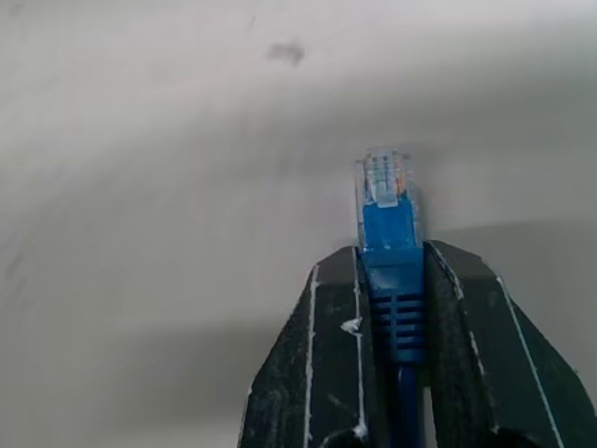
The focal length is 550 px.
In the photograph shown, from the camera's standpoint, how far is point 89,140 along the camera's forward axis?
120 millimetres

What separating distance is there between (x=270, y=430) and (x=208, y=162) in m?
0.066

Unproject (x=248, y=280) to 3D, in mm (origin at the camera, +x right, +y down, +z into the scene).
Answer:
(-9, 10, 101)

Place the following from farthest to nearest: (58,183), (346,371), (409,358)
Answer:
1. (58,183)
2. (409,358)
3. (346,371)

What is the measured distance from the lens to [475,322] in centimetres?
7.0

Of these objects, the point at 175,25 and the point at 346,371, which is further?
the point at 175,25

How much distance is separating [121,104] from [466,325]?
0.091 metres

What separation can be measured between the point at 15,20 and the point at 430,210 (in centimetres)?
11.2

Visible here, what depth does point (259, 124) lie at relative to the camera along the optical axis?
0.391ft

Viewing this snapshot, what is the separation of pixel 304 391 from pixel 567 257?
0.061 m

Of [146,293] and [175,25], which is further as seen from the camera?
[175,25]

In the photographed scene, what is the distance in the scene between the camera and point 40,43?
5.30 inches

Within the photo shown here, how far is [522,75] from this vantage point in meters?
0.121

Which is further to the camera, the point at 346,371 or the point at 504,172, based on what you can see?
the point at 504,172

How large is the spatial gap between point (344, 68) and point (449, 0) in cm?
3.6

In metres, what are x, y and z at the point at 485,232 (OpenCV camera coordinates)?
(0.036, 0.002, 0.103)

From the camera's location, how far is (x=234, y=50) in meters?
0.131

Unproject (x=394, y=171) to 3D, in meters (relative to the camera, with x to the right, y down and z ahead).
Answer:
(0.018, -0.010, 0.104)

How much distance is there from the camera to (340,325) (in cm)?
7.2

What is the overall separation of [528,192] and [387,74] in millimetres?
42

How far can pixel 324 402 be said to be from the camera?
63 mm

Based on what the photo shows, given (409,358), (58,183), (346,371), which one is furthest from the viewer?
(58,183)

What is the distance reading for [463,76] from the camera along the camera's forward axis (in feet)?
0.401
